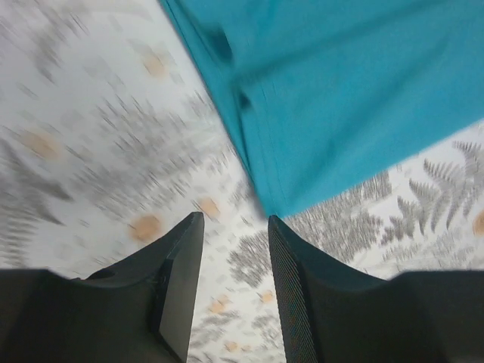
Which way should the teal cloth seen at x=330, y=90 slide to get farther from the centre of the photo, left or right?
Answer:
Right
Because of the teal cloth seen at x=330, y=90, which side of the frame is the safe lane, left or right?
Answer:
Left
